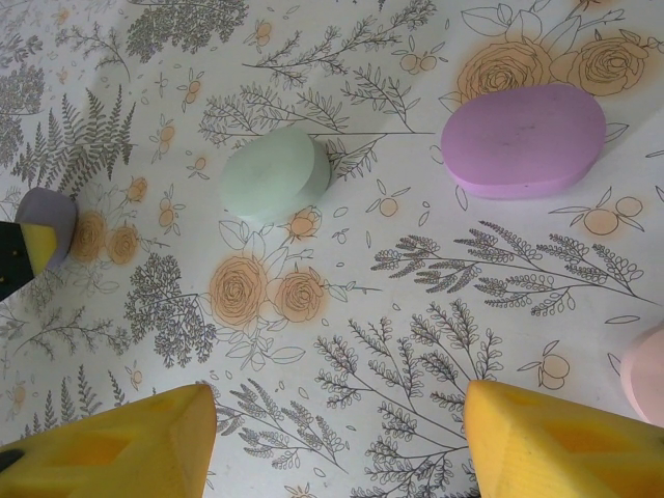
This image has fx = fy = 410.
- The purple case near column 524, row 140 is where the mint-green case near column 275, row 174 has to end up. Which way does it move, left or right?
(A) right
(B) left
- A
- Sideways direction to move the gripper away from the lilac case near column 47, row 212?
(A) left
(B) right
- B
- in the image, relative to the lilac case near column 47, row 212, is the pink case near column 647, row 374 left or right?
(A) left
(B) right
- B
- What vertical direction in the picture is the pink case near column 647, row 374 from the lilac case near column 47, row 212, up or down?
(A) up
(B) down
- B
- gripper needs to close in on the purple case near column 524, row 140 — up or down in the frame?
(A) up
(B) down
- A
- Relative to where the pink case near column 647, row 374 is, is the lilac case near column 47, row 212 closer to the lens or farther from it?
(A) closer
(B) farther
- B
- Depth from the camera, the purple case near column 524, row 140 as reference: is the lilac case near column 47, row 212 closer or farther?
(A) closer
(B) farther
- B
